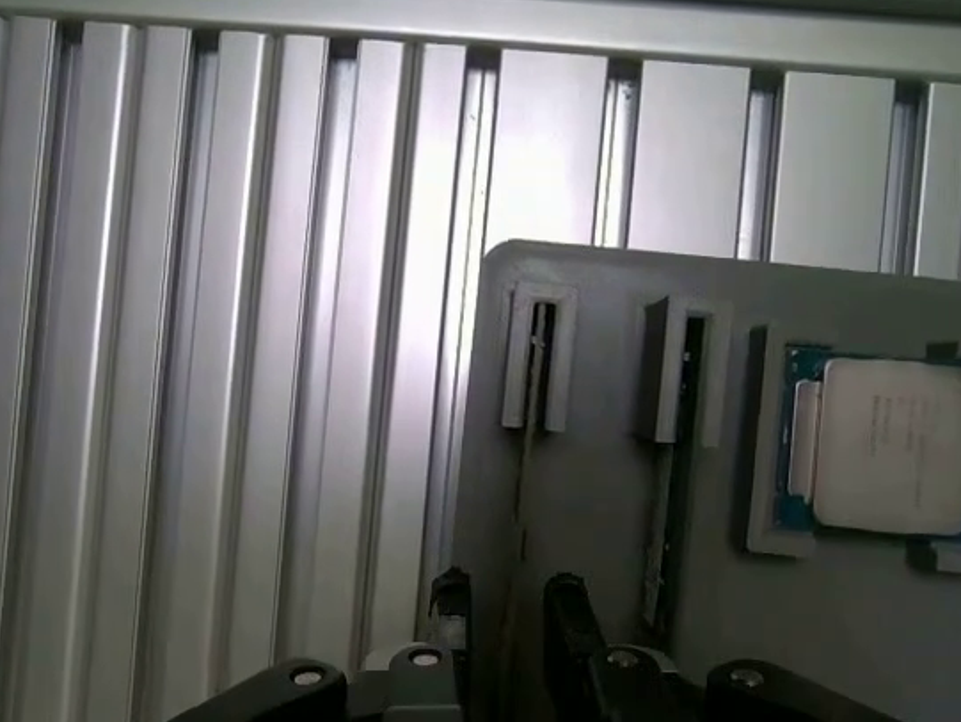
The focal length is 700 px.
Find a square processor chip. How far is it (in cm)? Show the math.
Pixel: (887, 452)
Edge pixels: (879, 532), (895, 360)
Apparent size = √((895 - 879)² + (532 - 360)²) = 173 px
Actual size ≈ 4.2 cm
Distance from the camera = focal length × actual size / apparent size = 700 × 4.2 / 173 = 17.0 cm
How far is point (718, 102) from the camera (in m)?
0.193
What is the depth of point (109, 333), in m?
0.199
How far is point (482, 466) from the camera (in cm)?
18.9
